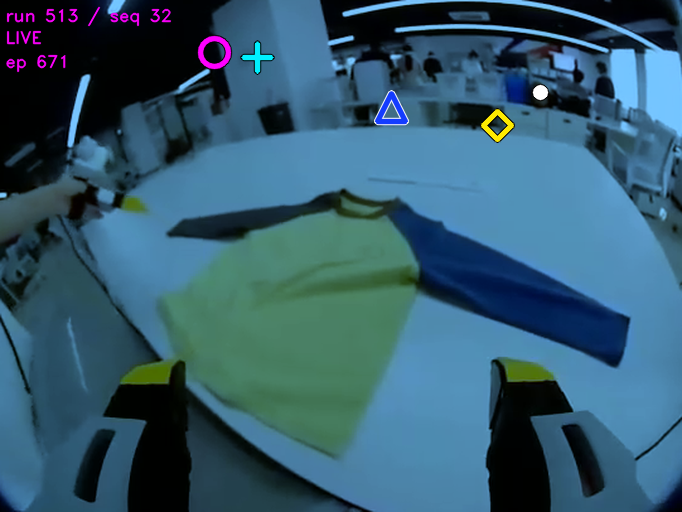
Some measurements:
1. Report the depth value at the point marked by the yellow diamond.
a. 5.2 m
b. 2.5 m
b.
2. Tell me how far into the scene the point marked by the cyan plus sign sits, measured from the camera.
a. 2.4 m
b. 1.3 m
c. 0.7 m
a.
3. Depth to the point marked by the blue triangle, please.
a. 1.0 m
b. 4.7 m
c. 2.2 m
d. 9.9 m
c.
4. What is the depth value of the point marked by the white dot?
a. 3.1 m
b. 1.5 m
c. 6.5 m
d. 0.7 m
b.
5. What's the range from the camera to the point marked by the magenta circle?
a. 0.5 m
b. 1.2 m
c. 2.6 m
c.
